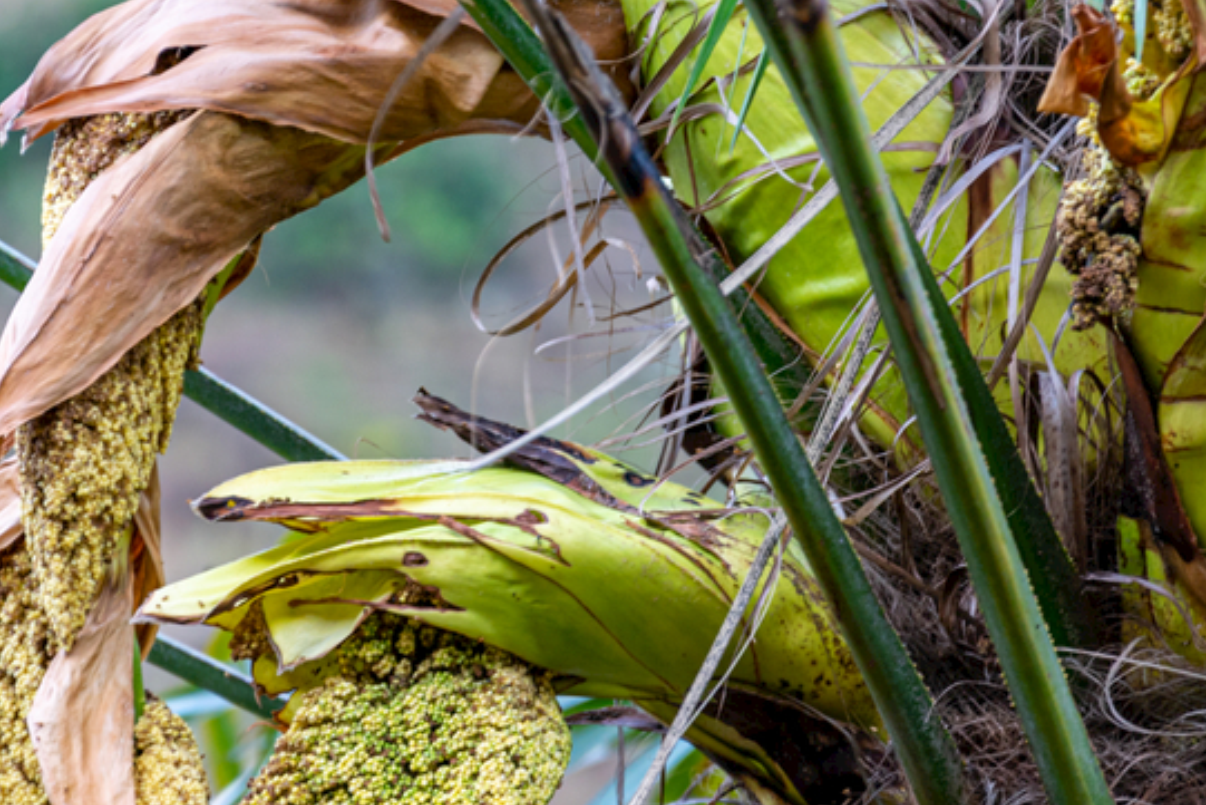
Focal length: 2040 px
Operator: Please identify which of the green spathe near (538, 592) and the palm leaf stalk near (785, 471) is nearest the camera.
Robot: the palm leaf stalk
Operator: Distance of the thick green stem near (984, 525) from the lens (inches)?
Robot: around 23.0 inches
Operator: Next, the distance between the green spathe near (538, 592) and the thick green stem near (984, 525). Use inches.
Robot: around 7.1 inches
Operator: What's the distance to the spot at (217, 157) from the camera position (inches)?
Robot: around 28.4 inches
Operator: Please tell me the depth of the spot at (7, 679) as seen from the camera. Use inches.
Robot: around 28.6 inches
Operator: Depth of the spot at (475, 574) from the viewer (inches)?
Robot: around 27.6 inches
